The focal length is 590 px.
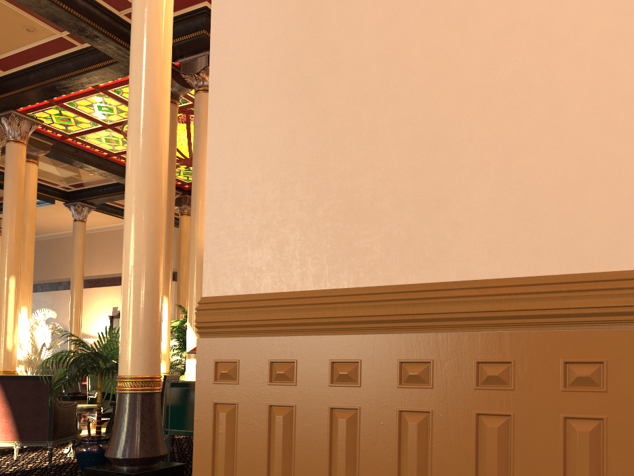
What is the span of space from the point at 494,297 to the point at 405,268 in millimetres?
402

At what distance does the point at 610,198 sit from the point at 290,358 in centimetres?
143

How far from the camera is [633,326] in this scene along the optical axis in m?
1.92

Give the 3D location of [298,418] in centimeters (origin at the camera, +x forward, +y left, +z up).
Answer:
(250, 8, -78)

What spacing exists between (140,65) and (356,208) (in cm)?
364

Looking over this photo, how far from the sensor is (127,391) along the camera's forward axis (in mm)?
4903

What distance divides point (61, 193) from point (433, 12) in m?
17.8

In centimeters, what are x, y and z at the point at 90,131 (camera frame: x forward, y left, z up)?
(1389, 498, 225)

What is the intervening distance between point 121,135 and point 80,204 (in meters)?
5.21

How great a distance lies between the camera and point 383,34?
8.82 ft

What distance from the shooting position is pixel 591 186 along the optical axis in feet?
6.91

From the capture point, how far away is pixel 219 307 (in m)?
2.83

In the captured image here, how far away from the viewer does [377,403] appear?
91.6 inches

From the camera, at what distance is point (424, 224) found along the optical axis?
2406 mm

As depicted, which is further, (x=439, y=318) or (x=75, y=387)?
(x=75, y=387)

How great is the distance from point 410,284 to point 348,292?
28 cm

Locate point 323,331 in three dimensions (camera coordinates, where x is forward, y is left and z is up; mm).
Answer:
(2532, -29, -404)

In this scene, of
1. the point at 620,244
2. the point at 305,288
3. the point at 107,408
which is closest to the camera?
the point at 620,244

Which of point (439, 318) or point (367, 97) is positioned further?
point (367, 97)

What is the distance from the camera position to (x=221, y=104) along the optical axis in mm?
3092

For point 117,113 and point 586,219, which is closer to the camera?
point 586,219

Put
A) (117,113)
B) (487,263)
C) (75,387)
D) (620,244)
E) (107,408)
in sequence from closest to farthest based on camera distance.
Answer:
(620,244)
(487,263)
(107,408)
(117,113)
(75,387)

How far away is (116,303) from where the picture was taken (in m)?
22.2
